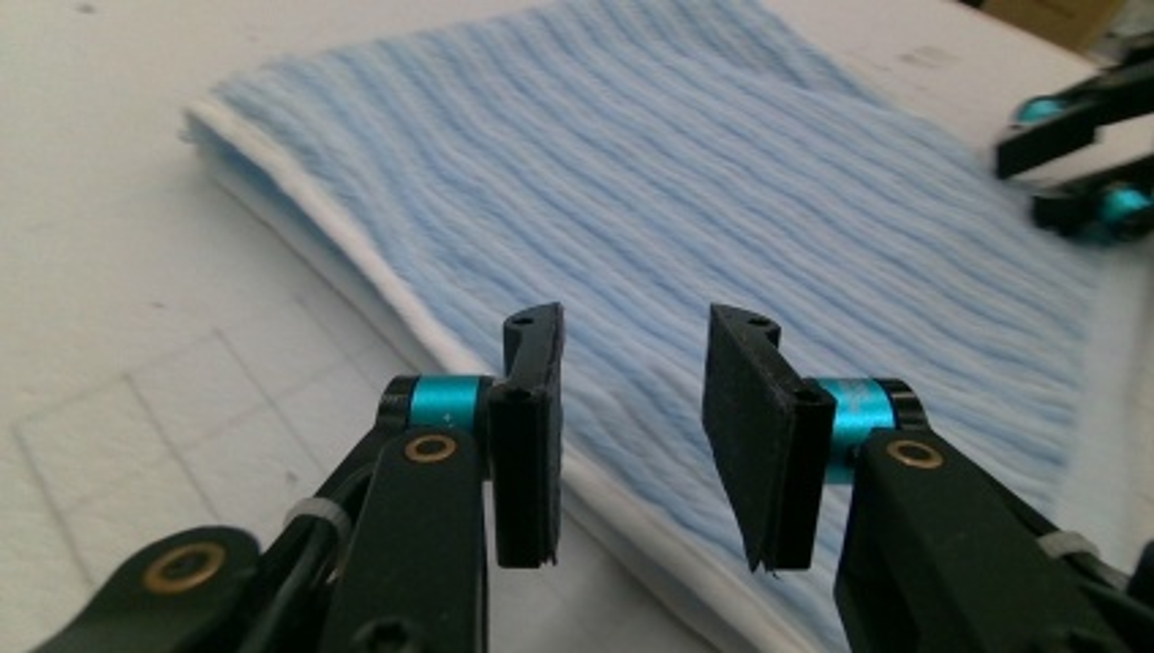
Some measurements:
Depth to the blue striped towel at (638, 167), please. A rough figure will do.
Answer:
22 centimetres
